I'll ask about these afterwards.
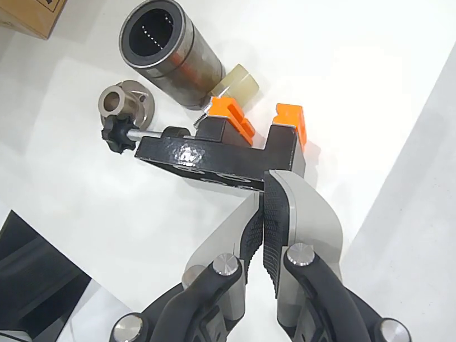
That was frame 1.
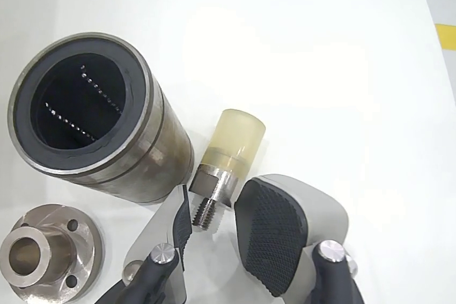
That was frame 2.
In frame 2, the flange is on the left.
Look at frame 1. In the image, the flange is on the left.
